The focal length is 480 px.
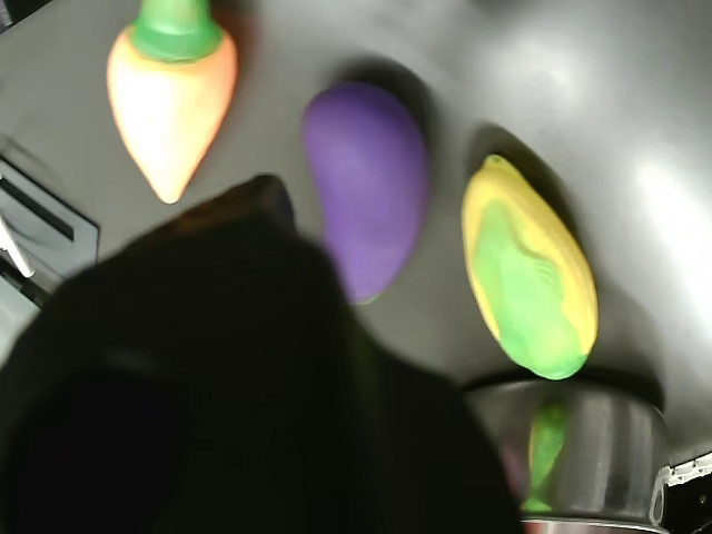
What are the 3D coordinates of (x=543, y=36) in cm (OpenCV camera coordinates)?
(6.9, -8.1, 13.7)

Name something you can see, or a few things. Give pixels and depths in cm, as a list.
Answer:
- brinjal [369,184]: 17.5 cm

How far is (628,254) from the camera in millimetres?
191

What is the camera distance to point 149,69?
0.15 meters

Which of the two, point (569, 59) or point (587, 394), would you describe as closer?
point (569, 59)

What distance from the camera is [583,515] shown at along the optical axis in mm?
190

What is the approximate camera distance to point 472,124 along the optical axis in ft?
0.57

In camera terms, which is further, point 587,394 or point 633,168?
point 587,394

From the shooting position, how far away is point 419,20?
0.15 metres

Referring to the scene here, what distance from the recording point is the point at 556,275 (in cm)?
16.7

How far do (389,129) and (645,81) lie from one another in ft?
0.33

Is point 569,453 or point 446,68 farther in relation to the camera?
point 569,453

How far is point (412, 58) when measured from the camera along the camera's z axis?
16.2cm

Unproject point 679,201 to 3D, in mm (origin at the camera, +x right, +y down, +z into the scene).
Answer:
(143, -29, 160)

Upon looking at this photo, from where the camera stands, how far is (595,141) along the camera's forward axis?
15.9cm

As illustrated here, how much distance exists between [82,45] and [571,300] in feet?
0.89

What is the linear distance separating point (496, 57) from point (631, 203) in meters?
0.09

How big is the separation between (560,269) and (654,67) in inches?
3.47
